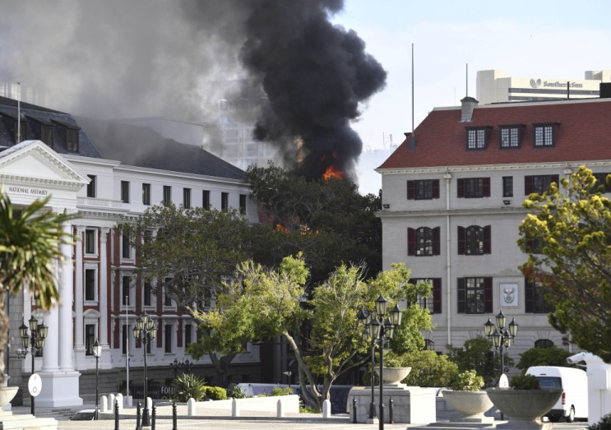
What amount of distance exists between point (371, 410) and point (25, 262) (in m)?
29.8

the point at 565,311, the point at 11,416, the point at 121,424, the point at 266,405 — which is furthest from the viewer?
the point at 266,405

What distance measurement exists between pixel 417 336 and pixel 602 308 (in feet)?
118

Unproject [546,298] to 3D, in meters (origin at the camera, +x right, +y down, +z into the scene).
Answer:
(6.94, 2.39, 40.78)

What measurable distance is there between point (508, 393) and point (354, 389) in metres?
19.6

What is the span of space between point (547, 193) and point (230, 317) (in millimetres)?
35265

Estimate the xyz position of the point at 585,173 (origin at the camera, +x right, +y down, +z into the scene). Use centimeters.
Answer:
(804, -118, 4060)

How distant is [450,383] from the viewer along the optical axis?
70.3 meters

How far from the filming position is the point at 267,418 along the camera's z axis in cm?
6081

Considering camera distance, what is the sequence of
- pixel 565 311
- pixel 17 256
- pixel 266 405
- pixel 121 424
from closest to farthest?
pixel 17 256
pixel 565 311
pixel 121 424
pixel 266 405

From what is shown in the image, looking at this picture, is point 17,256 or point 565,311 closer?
point 17,256

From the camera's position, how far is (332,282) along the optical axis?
75.9m

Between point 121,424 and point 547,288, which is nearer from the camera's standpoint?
point 547,288

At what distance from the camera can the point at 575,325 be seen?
125 feet

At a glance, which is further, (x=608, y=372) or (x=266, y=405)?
(x=266, y=405)

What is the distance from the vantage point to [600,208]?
3925cm

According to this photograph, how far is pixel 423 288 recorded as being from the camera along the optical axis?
3056 inches

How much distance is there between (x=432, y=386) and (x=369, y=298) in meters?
5.85

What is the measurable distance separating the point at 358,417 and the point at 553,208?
18003 mm

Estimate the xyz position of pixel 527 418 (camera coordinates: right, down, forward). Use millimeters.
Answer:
(6148, 5624, 39222)

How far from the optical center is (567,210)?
39721 millimetres

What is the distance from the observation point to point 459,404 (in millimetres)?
47410

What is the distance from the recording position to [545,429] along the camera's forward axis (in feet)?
129
